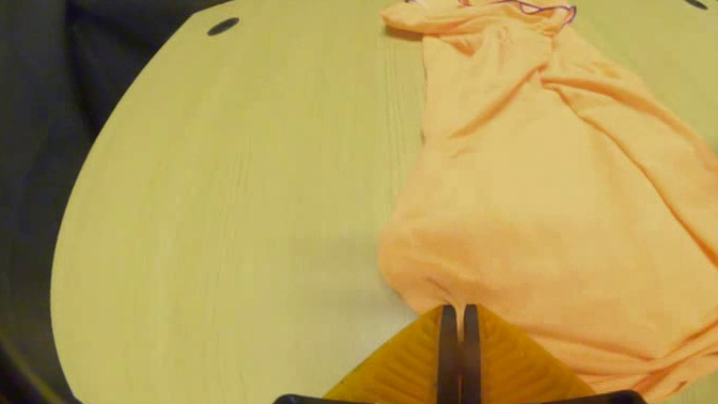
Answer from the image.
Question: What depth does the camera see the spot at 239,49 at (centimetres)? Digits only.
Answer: 40.3

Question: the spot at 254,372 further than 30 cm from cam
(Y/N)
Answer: N.

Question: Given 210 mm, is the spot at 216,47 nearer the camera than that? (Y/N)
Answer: N.

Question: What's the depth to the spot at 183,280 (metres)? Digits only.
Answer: 0.228

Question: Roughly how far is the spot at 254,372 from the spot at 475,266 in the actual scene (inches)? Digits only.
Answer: 6.1

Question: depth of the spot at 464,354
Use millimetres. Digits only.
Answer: 100

